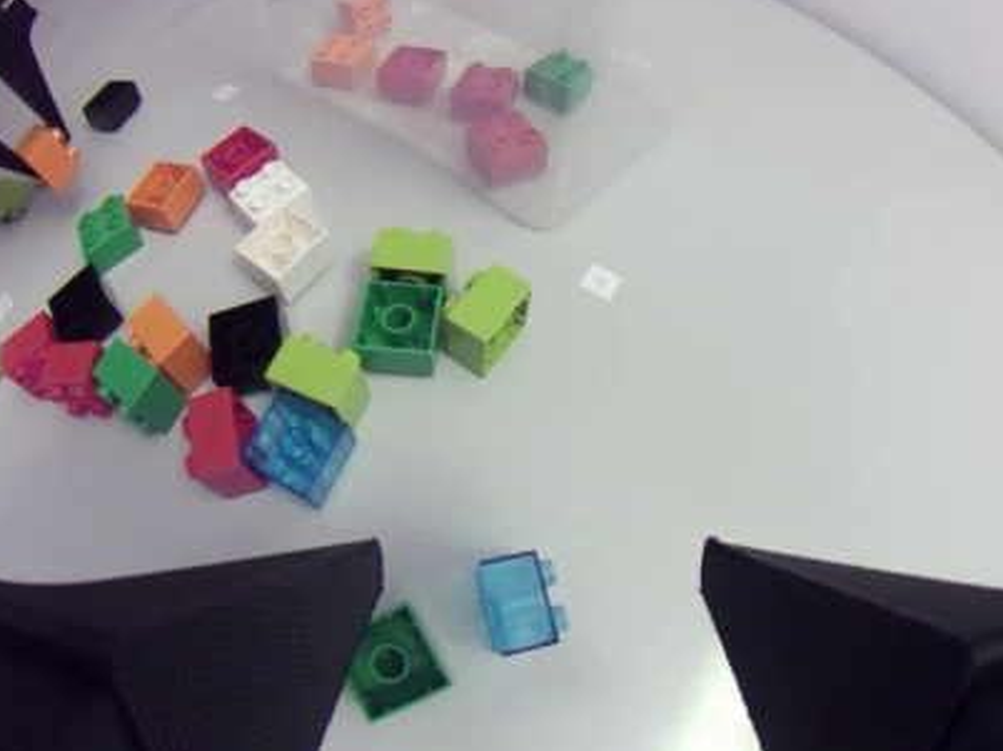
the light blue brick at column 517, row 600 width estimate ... 0.9 inches
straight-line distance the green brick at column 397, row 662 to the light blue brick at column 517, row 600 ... 1.9 inches
